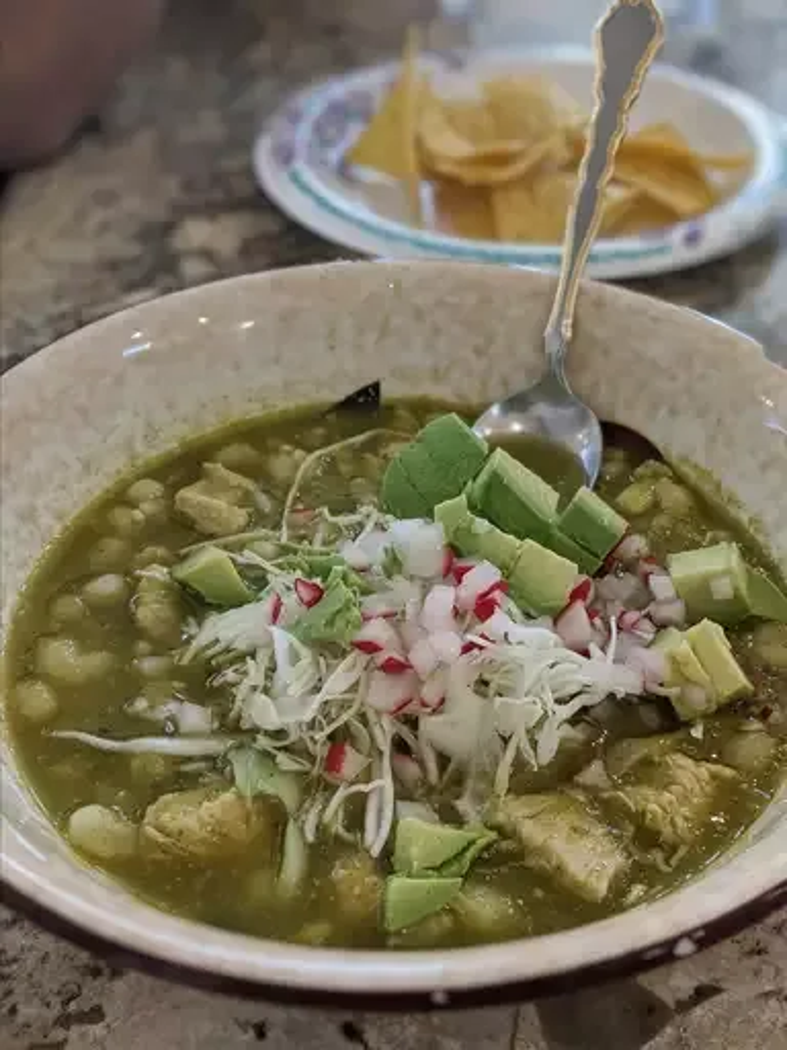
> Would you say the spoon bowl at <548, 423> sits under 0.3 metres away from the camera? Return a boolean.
false
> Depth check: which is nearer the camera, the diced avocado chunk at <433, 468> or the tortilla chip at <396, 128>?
diced avocado chunk
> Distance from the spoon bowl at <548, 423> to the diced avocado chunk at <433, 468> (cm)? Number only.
5.8
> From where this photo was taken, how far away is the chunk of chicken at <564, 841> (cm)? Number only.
48.0
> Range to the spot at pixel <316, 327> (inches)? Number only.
24.5
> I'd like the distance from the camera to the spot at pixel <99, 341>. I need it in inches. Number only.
23.1
